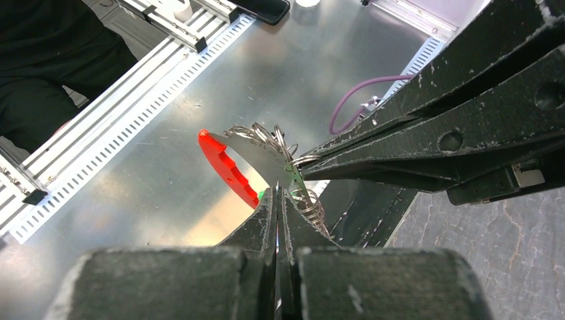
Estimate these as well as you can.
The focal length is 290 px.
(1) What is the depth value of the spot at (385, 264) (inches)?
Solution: roughly 1.3in
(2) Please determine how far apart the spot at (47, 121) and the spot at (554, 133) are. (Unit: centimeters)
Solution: roughly 81.2cm
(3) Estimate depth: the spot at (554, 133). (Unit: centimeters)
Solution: roughly 7.9cm
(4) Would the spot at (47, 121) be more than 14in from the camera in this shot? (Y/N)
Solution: Y
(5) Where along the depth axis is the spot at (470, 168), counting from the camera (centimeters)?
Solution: roughly 12.7cm
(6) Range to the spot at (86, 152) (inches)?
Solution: roughly 21.5in
